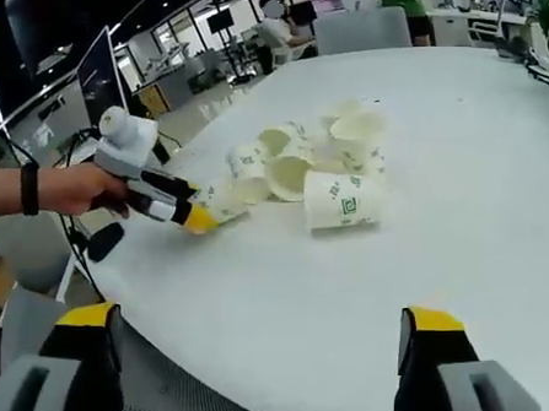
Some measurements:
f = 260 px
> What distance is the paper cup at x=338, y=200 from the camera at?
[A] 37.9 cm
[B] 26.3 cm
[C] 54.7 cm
B
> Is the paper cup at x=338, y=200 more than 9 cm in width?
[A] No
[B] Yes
A
